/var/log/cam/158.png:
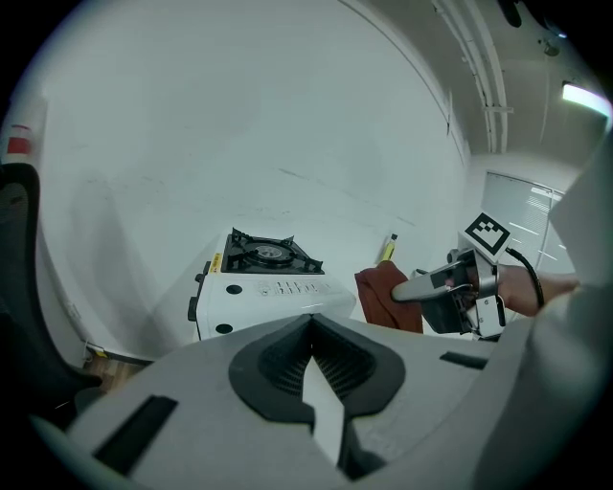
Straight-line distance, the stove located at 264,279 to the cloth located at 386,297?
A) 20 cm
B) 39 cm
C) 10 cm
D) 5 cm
A)
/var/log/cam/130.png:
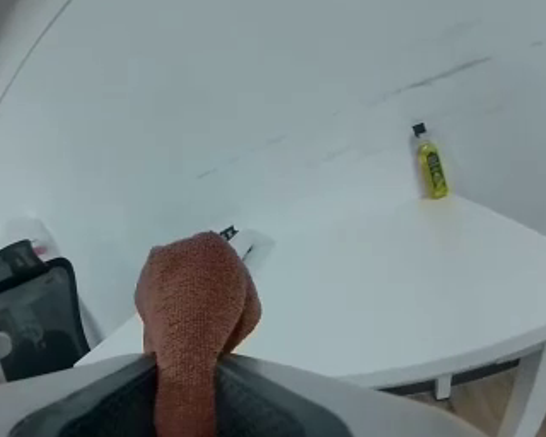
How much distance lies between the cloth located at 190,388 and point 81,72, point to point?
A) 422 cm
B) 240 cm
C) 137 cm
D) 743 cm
C)
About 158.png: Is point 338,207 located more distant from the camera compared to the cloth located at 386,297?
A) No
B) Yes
B)
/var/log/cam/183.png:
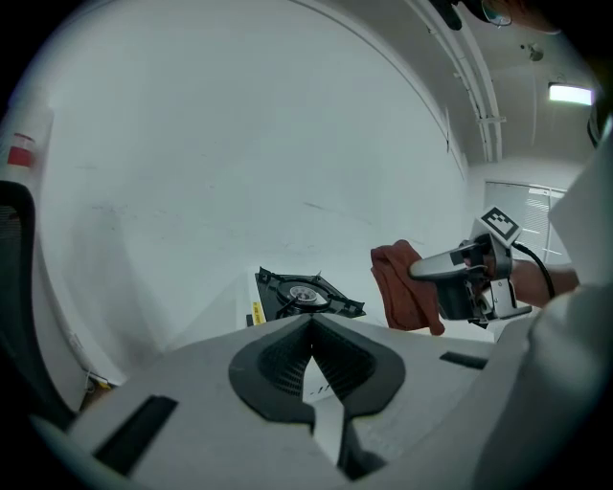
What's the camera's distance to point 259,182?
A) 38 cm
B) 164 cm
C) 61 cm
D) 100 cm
A)
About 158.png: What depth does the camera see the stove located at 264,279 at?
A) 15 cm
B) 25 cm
B)
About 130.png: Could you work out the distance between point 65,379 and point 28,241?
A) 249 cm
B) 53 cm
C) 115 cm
C)
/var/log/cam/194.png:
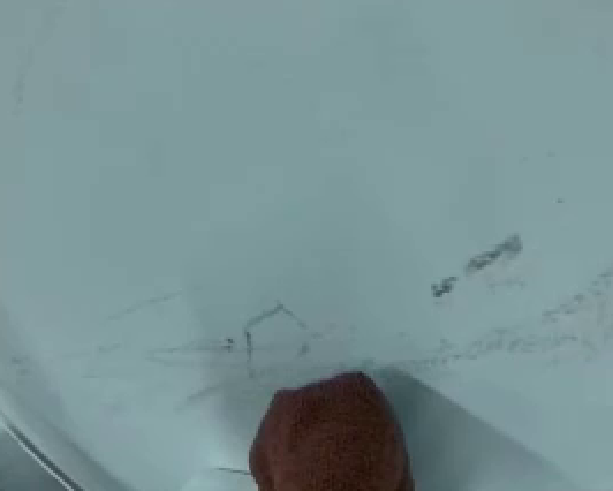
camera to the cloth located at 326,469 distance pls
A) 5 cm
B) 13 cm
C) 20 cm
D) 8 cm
D)
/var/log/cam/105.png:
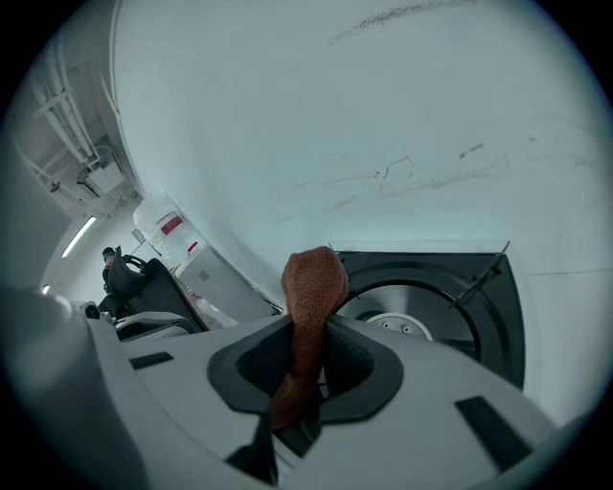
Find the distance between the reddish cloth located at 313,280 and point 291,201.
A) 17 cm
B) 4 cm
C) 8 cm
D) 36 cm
A)
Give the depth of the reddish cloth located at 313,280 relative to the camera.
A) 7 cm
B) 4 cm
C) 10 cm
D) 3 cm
C)
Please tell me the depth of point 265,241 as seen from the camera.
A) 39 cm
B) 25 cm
A)
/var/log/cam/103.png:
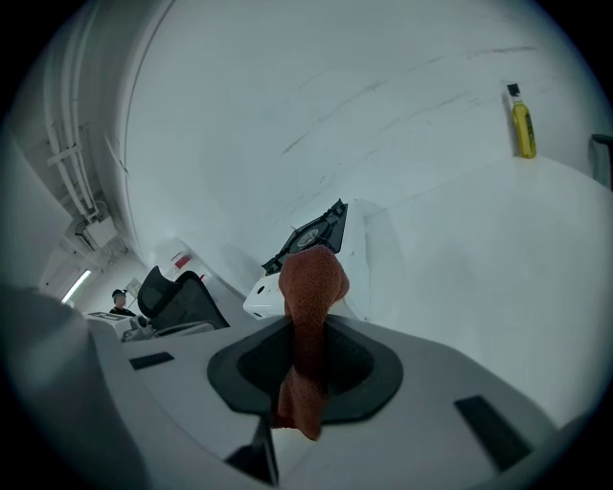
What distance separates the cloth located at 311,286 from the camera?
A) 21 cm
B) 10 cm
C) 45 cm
B)
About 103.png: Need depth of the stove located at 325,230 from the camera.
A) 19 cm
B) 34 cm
B)
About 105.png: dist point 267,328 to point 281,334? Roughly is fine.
1 cm.
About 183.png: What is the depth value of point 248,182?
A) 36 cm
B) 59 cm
A)
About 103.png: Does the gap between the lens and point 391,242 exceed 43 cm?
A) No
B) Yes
A)
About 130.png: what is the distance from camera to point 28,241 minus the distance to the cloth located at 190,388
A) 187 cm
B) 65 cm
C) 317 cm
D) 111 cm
B)
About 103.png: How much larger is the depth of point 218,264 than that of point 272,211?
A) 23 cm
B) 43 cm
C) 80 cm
B)
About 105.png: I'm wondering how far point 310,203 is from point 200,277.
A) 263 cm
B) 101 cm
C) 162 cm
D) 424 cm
B)
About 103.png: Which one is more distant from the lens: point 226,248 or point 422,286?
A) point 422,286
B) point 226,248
B)
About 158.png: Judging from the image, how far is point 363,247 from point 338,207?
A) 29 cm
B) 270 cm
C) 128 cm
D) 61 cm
A)
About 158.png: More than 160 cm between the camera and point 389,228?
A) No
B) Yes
A)
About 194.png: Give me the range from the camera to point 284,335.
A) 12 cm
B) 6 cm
A)
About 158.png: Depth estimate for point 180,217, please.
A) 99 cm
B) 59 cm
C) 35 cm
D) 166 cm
C)
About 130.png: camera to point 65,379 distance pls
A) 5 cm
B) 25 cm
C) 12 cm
A)
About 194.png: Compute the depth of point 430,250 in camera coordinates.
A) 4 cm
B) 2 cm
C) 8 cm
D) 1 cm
C)
